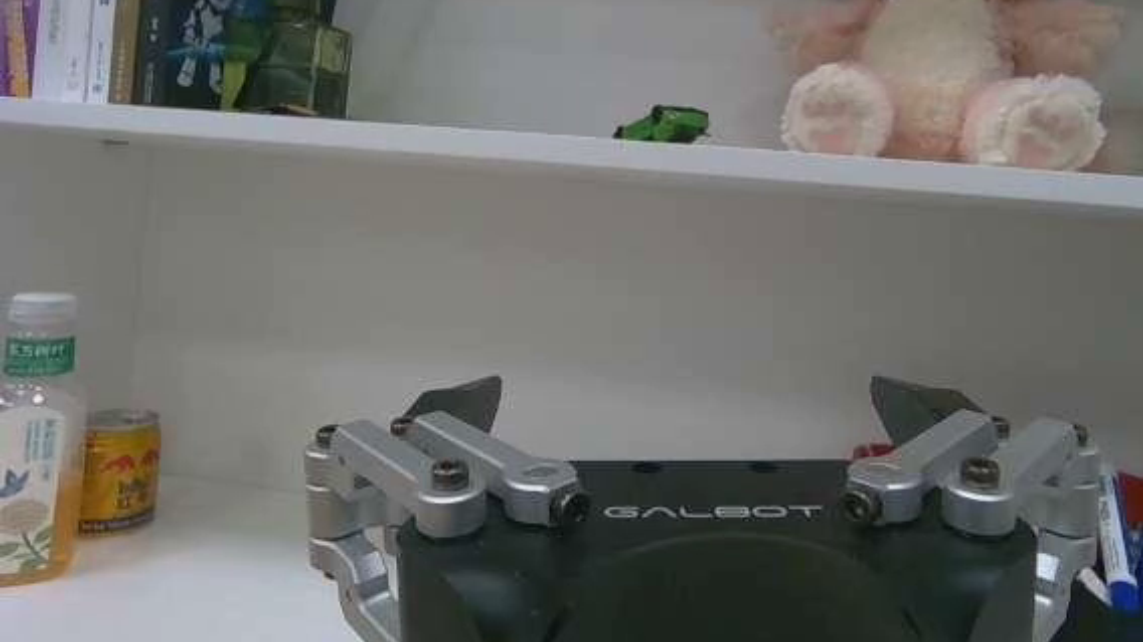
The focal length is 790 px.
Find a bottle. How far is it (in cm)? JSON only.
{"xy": [43, 399], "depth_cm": 56.5}
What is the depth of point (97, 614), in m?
0.532
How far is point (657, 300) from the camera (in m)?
0.728
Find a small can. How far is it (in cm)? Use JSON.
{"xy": [123, 439], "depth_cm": 64.3}
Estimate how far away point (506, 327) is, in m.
0.746
